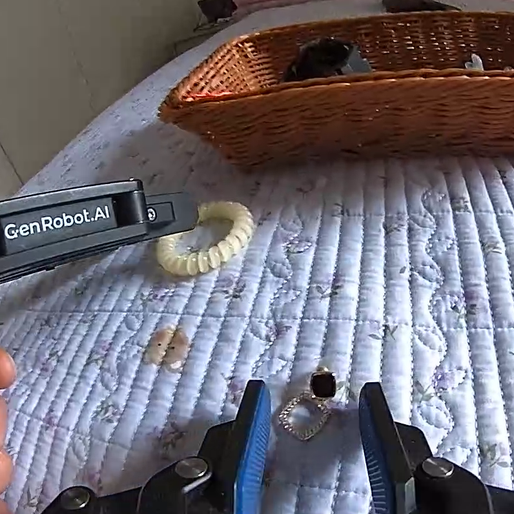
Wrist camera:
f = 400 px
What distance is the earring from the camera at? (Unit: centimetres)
around 13.1 centimeters
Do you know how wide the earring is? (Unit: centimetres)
around 1.4 centimeters
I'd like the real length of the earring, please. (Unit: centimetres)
around 2.4 centimeters
